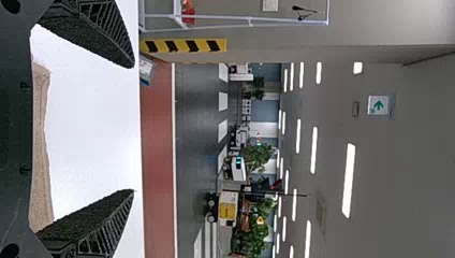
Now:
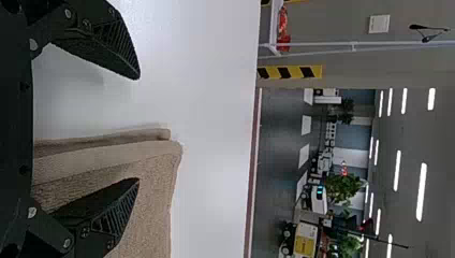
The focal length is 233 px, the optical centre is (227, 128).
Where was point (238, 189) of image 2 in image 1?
[127, 131]
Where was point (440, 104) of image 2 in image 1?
[325, 78]
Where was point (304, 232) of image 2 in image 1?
[226, 199]
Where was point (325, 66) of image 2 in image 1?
[229, 39]
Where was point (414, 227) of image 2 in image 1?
[310, 179]
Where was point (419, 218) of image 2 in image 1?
[313, 172]
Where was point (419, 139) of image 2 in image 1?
[312, 108]
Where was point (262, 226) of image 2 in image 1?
[186, 199]
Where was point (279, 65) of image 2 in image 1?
[187, 37]
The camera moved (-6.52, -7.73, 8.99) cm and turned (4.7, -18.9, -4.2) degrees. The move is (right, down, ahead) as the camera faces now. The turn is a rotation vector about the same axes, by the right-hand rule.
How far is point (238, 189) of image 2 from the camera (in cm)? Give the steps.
Same point in image 1: (127, 131)
Lens distortion: small
Corrected for the turn = (127, 131) rotated by (-4.7, 18.9, 4.2) degrees = (209, 145)
Parallax in y = 145 - 189 = -44 px
Pixels from centre = 145 - 128 = 17 px
Depth = (focal length * move down - pixels from centre * move ahead) / parallax = (233 * (-7.73) - 17 * 8.99) / (-44) = (-1801.09 - 152.83) / (-44) = -1953.92 / (-44) = 44.4 cm
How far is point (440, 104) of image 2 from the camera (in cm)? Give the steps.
Same point in image 1: (325, 78)
Lens distortion: small
Corrected for the turn = (325, 78) rotated by (-4.7, 18.9, 4.2) degrees = (436, 101)
Parallax in x = 436 - 440 = -4 px, too small to triangulate
Depth: about 450.8 cm
